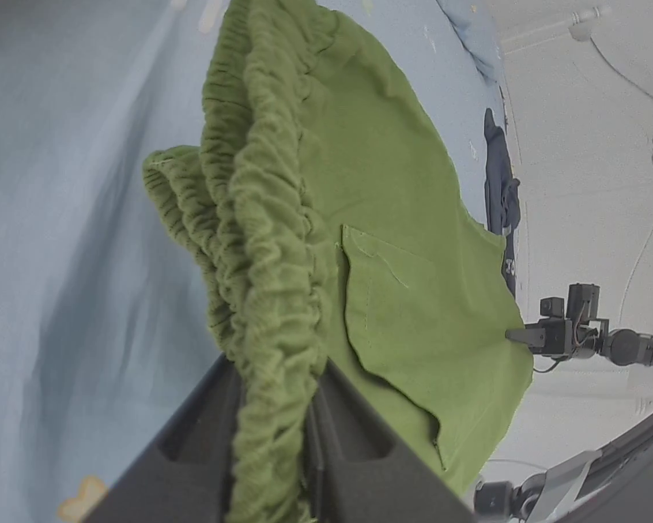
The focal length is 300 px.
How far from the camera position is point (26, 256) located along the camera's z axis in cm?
6.9

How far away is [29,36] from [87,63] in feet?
0.085

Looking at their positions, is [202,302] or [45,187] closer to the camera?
[45,187]

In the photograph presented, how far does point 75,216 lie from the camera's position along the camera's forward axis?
0.080m

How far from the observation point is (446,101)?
0.417 meters

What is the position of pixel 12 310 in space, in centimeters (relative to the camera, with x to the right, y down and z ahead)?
(-10.0, 2.3, 6.7)

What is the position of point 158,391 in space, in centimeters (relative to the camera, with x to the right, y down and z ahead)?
(-6.6, 5.7, 11.1)

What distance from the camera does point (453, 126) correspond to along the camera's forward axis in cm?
43.6

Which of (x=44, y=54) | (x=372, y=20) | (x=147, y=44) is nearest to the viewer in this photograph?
(x=44, y=54)

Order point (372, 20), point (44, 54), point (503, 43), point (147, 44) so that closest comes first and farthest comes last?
point (44, 54) → point (147, 44) → point (372, 20) → point (503, 43)

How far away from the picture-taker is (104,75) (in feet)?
0.257

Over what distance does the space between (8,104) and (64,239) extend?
0.052m

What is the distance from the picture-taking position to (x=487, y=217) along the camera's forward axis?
0.597 m

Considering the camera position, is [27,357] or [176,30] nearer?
[27,357]

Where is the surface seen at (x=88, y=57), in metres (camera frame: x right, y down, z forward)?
(-0.088, -0.073, 0.072)

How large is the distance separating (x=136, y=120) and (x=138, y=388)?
0.108m

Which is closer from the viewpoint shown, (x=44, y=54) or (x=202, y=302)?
(x=44, y=54)

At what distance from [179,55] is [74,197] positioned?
78 mm

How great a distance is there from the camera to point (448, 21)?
544 mm

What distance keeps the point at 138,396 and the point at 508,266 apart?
0.741 m

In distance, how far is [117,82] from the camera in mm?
83

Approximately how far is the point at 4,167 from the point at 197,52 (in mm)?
97

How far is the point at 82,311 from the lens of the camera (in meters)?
0.085
